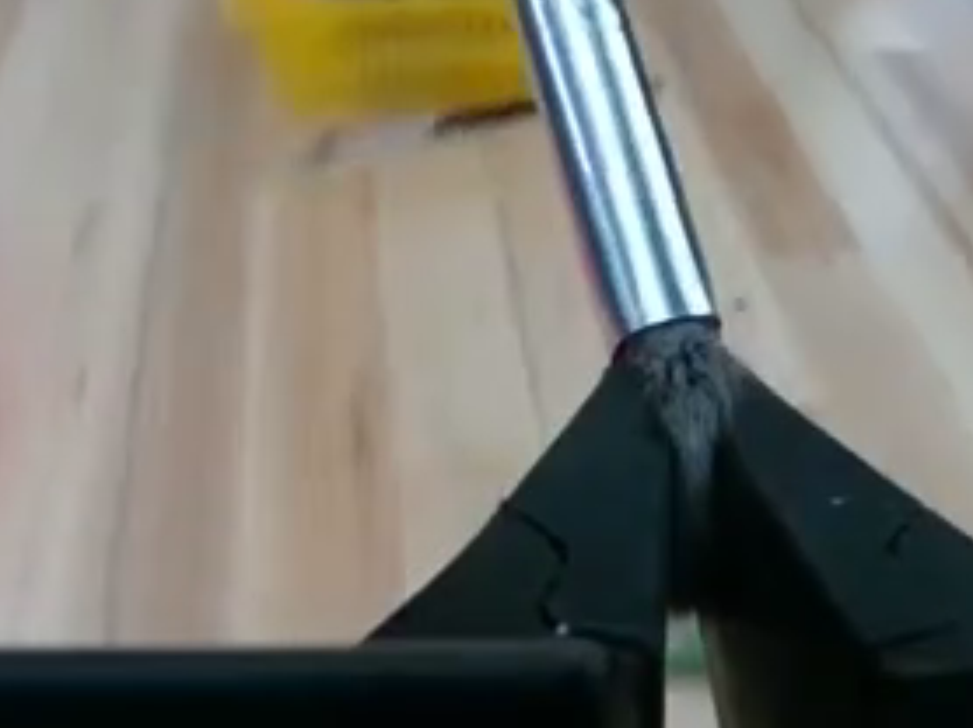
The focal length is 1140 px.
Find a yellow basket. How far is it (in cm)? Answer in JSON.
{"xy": [383, 50], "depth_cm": 45.7}
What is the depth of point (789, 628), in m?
0.07
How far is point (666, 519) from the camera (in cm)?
7.4
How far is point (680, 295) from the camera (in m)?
0.10
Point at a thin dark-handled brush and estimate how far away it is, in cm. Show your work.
Pixel: (593, 89)
Opposite edges: (545, 111), (646, 83)
Size in the image = √((646 - 545)² + (111 - 83)²) = 105 px
Real size ≈ 1.1 cm
Distance from the camera = focal length · real size / size in the image = 1140 · 1.1 / 105 = 11.9 cm
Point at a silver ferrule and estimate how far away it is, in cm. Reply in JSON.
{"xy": [649, 267], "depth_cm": 10.7}
